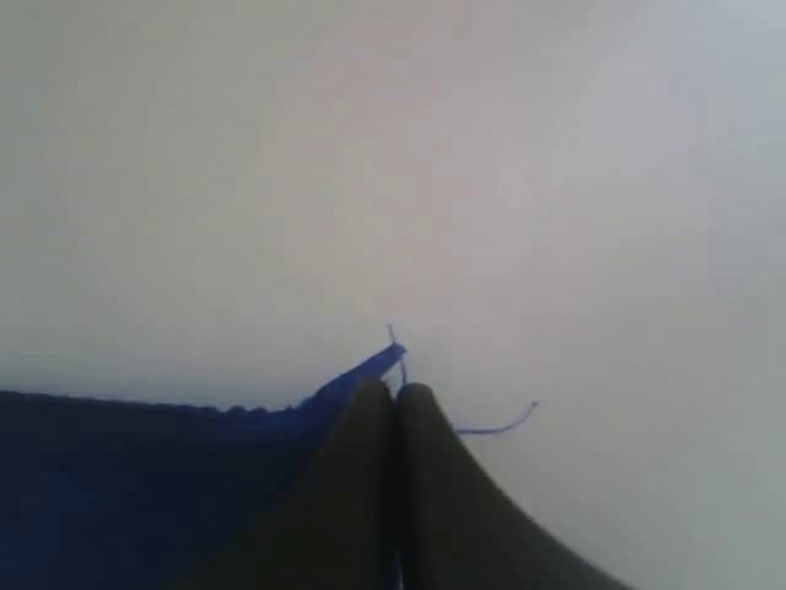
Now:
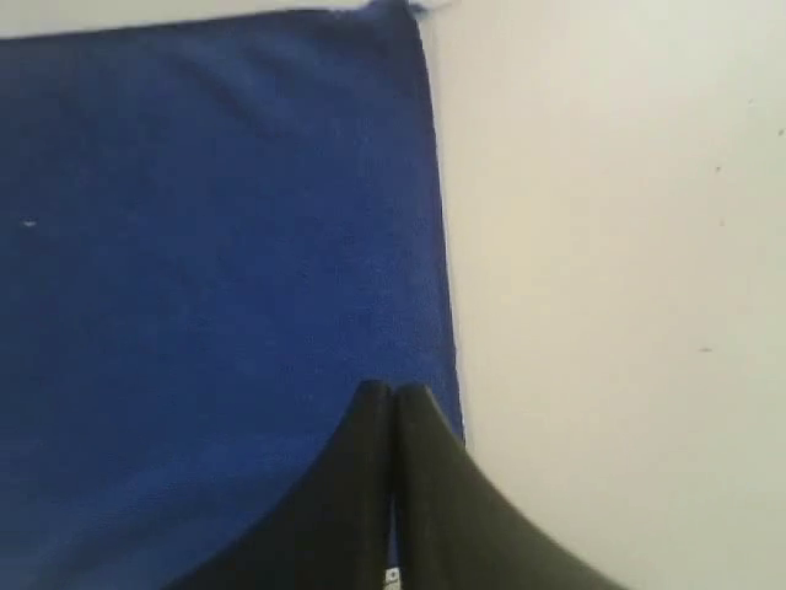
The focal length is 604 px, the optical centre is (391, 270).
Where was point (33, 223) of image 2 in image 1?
out of view
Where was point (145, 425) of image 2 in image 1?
out of view
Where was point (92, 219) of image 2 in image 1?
out of view
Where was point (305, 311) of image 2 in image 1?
out of view
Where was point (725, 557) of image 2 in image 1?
out of view
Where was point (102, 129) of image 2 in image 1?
out of view
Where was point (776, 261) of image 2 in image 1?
out of view
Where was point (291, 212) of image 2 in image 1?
out of view
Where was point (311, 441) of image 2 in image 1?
out of view
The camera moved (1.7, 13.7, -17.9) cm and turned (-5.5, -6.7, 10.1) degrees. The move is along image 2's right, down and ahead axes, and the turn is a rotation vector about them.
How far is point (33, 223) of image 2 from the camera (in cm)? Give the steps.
In image 1: out of view, so can't triangulate
Depth by eye ≈ 29.9 cm
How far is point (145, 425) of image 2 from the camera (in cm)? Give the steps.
In image 1: out of view, so can't triangulate
Depth by eye ≈ 28.0 cm
